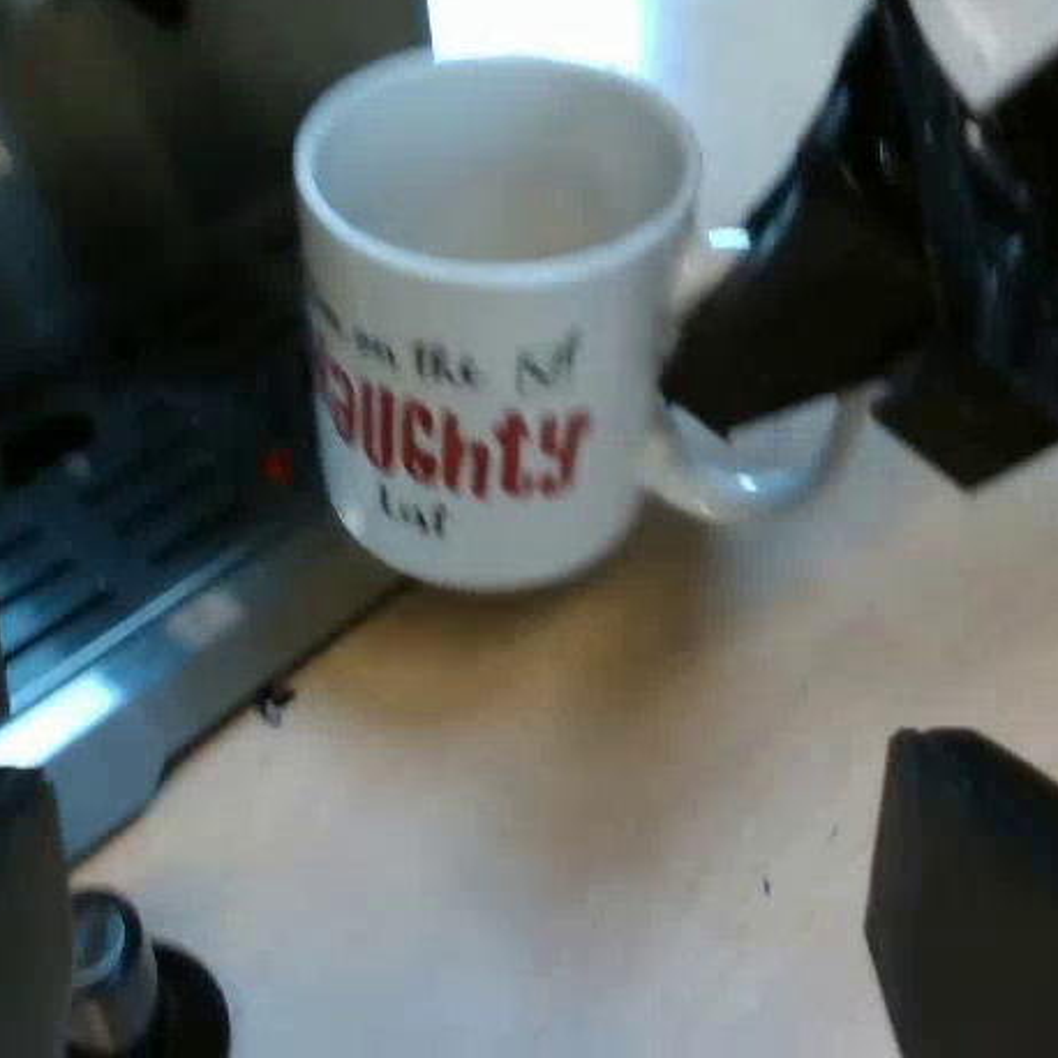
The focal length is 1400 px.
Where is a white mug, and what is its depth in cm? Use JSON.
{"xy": [500, 204], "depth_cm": 33.3}
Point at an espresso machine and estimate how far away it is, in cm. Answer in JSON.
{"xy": [42, 382], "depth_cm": 41.9}
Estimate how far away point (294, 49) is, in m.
0.44
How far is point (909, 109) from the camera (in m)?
0.22
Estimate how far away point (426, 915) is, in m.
0.37
